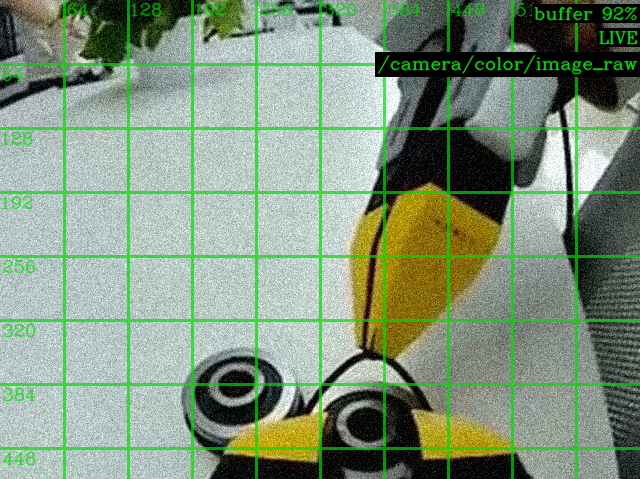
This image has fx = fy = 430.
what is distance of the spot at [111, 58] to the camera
~68.0cm
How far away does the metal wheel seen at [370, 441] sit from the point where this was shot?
~12.0cm
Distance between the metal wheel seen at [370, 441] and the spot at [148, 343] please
~12.0cm
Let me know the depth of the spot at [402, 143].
~15.0cm
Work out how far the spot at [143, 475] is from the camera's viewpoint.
~13.0cm
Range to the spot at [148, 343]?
~19.0cm
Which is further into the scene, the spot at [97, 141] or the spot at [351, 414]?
The spot at [97, 141]
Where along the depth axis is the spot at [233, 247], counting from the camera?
~25.4cm
